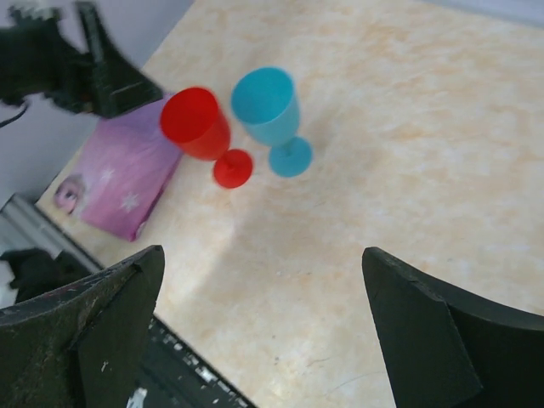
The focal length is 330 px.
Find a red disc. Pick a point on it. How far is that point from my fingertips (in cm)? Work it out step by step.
Where the fingertips would meet: at (263, 252), depth ≈ 14.9 cm
Red disc: at (233, 169), depth ≈ 56.5 cm
Forward = object depth - fingertip depth = 56.5 - 14.9 = 41.6 cm
Right of the fingertips ≈ -6.2 cm
Down from the fingertips ≈ -8.3 cm
Straight-line distance = √(forward² + right² + down²) = √(41.6² + (-6.2)² + (-8.3)²) = 42.9 cm
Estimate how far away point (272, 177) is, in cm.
54.9
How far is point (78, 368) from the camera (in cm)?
8.2
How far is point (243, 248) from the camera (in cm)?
52.2
